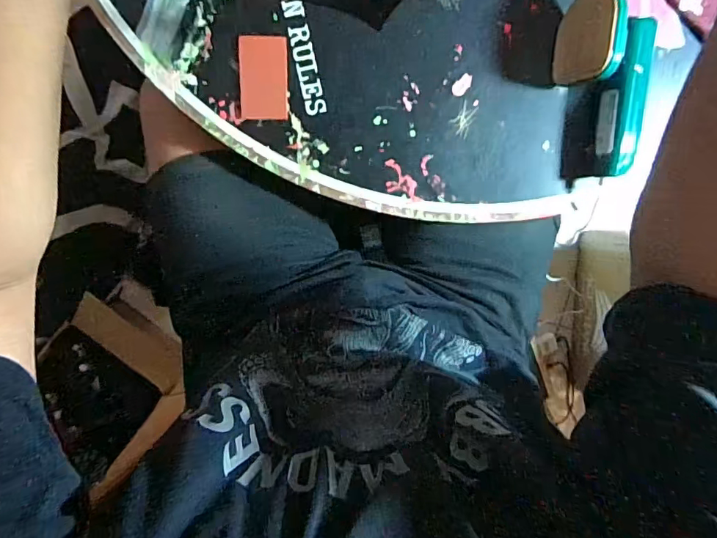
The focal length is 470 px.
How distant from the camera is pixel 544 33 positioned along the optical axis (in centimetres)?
51.2

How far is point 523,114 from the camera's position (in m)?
0.525

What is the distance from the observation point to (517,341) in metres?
0.558

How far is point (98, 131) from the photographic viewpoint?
84.1cm

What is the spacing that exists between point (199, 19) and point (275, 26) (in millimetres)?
82

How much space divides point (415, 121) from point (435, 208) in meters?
0.100

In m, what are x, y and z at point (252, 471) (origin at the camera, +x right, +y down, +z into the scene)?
(-0.068, 0.130, 0.303)

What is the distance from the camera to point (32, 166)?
21.0 centimetres

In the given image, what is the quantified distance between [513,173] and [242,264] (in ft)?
1.047

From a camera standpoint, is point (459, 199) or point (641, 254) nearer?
point (641, 254)

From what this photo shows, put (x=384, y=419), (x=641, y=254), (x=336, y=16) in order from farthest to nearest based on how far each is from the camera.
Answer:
1. (x=336, y=16)
2. (x=384, y=419)
3. (x=641, y=254)

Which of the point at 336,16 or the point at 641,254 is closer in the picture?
the point at 641,254

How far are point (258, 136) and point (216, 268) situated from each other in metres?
0.154

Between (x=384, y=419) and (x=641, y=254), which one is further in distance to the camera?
(x=384, y=419)

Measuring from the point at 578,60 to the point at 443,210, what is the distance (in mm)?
204

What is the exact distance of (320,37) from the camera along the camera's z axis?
0.511 meters

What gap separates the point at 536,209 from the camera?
53.5 centimetres

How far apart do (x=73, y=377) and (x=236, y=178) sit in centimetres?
57.8

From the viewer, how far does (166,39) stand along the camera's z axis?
0.509 meters

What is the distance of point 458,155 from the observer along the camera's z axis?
0.533 m

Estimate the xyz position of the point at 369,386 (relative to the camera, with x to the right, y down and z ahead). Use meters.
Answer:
(0.010, 0.103, 0.416)

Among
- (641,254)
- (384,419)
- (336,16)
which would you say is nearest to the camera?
(641,254)

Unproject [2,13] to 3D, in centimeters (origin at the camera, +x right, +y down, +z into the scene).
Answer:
(-11.0, -7.9, 14.5)
